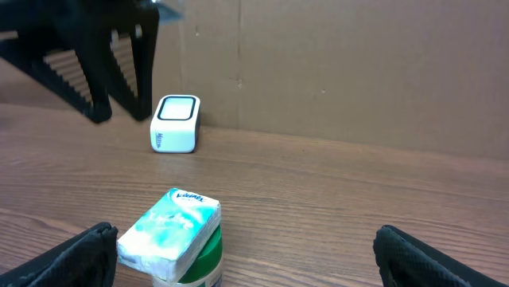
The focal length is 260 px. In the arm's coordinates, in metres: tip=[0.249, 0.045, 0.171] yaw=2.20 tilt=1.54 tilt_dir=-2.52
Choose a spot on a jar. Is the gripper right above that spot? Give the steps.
Jar: at (208, 259)
Going straight down, the gripper lands: below the picture
Offset right in the picture ≈ -0.031 m
Offset up in the picture ≈ 0.072 m
Picture right, in the arm's axes = (cos(yaw), sin(yaw)) = (cos(2.20), sin(2.20)) = (-0.589, 0.808)
Picture up, in the arm's axes = (-sin(yaw), cos(yaw)) = (-0.808, -0.589)
Move = offset right × picture right + offset up × picture up = -0.031 × (-0.589, 0.808) + 0.072 × (-0.808, -0.589) = (-0.040, -0.067) m
Goal = tip + move = (0.249, 0.045) + (-0.040, -0.067) = (0.209, -0.022) m
Distance to move = √((-0.040)² + (-0.067)²) = 0.078 m
Lined up (within 0.02 m)? 0.078 ≥ 0.02, so no
